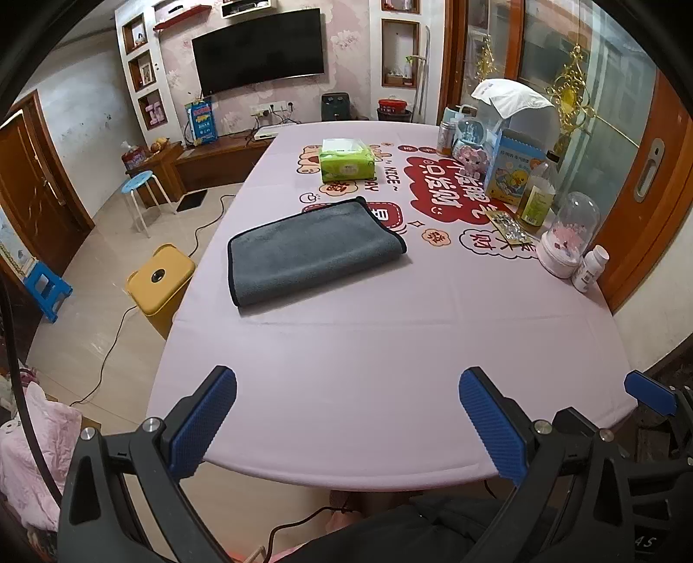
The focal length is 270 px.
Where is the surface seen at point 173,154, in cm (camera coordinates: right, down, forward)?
(-156.4, -126.1, 181.8)

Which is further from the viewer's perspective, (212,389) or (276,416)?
(276,416)

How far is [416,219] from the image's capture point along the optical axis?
52.5cm

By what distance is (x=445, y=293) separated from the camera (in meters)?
0.412

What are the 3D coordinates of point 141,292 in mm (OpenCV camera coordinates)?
(-796, 0, 826)

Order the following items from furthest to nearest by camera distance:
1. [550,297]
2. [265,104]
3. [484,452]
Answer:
[265,104]
[550,297]
[484,452]

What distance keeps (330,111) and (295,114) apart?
42.8 cm

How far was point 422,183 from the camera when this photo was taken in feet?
2.021

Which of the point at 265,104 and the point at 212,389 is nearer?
the point at 212,389

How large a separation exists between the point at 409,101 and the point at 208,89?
5.707 ft

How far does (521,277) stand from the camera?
16.82 inches

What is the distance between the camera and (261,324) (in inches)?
15.30

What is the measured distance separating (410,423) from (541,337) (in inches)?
10.52

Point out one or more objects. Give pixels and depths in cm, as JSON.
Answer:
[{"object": "grey towel", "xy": [312, 251], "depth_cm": 45.5}, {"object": "table", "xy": [390, 347], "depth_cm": 36.1}, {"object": "green tissue pack", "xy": [347, 159], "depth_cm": 57.9}]

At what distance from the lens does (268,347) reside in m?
0.365

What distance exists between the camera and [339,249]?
45.2cm

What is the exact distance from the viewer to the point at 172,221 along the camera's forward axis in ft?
6.052

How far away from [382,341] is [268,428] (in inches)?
7.63
